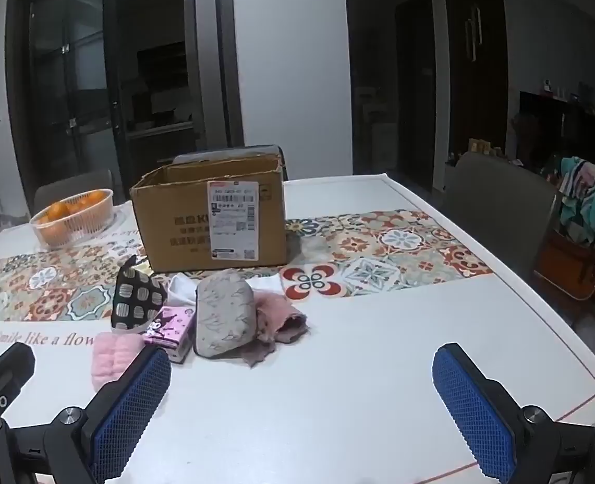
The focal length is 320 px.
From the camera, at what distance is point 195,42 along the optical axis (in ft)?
5.098

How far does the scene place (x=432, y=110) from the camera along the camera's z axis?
8.815 feet

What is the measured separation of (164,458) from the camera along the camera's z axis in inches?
8.40

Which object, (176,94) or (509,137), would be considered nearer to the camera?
(509,137)

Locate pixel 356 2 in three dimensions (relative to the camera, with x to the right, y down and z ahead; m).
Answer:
(0.669, -2.748, 2.893)

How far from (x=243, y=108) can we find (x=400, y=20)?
8.618 feet

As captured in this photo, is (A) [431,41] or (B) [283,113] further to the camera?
(A) [431,41]

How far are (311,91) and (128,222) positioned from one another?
1.190 m

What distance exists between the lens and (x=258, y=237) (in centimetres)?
47.2

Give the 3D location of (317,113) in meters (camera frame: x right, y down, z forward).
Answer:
(0.102, -0.671, 1.590)

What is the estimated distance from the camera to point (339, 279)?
455 millimetres

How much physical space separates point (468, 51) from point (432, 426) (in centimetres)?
283.8

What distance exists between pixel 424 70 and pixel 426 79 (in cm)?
9.8

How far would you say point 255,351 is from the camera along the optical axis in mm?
327

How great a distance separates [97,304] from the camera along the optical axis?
42.2 centimetres

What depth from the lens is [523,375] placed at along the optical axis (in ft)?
0.844

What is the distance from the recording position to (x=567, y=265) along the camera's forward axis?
42.41 inches

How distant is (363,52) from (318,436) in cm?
386.9

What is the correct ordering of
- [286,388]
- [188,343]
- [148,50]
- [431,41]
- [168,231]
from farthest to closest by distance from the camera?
1. [148,50]
2. [431,41]
3. [168,231]
4. [188,343]
5. [286,388]

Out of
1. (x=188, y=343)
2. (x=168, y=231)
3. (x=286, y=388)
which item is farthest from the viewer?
(x=168, y=231)

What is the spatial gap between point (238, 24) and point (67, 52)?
3.612 feet

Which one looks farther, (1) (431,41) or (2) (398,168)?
(2) (398,168)

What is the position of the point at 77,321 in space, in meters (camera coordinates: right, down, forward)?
(-0.326, 0.114, 0.385)
